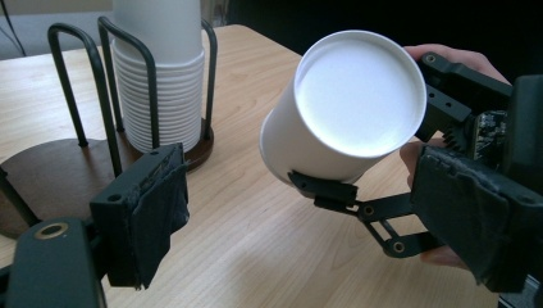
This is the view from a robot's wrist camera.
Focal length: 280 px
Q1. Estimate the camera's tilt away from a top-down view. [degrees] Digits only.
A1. 49

